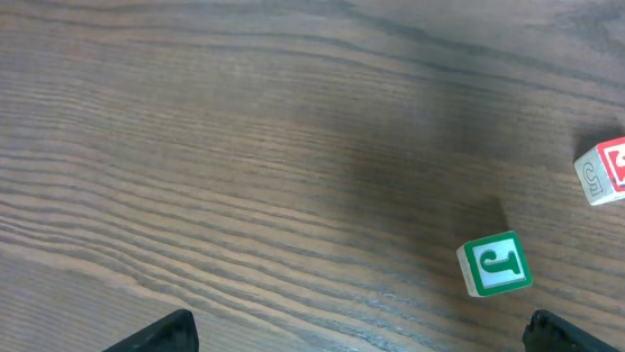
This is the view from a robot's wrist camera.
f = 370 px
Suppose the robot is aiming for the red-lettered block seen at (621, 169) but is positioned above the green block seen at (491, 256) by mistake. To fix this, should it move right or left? right
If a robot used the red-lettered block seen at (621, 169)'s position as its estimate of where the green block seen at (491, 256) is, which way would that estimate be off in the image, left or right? right
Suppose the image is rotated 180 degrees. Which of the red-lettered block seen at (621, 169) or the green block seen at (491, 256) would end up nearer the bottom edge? the red-lettered block
